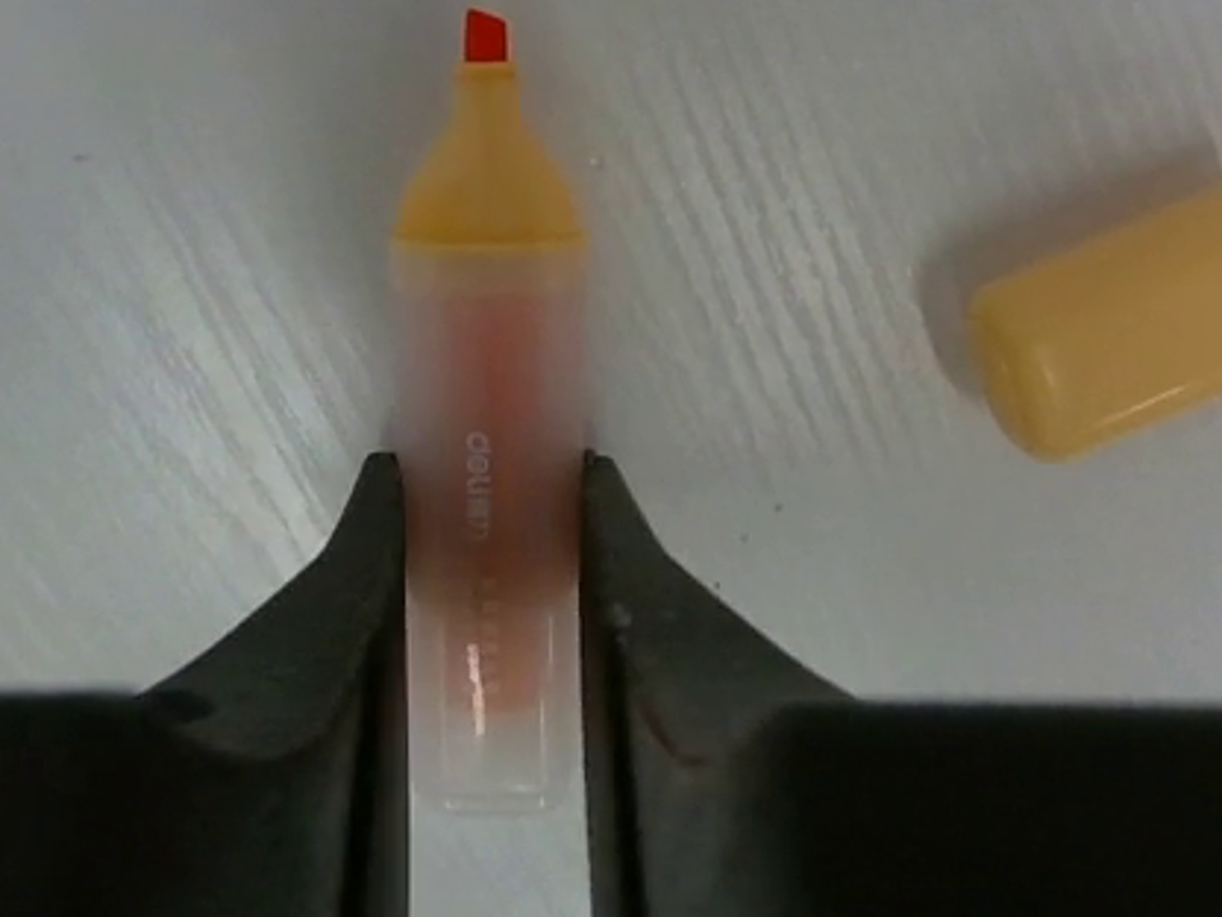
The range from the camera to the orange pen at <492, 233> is 13.2 cm.
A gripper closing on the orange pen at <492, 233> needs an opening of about 2.3 cm.
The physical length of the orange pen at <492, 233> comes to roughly 10.0 cm.
